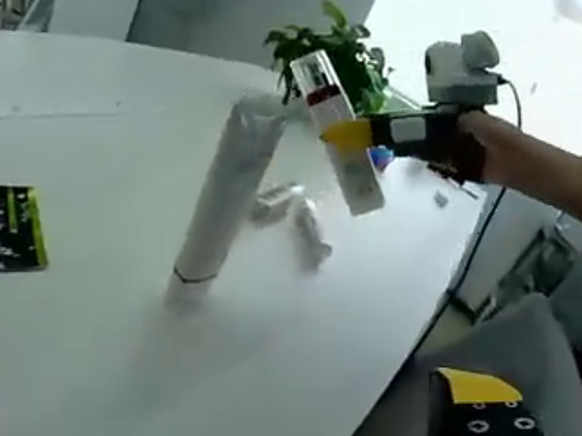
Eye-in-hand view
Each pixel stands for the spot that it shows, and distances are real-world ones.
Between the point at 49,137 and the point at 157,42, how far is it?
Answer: I'd say 362.8 centimetres.
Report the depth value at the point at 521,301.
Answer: It's roughly 35.6 centimetres from the lens.
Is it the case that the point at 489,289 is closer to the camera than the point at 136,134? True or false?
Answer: False
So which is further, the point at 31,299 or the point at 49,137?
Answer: It would be the point at 49,137.
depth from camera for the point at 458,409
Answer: The depth is 9.0 centimetres.
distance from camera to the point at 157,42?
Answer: That's 347.3 centimetres.
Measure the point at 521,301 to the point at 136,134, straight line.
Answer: Just about 58.0 centimetres.
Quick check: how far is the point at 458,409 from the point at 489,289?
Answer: Around 264.3 centimetres, point to point.
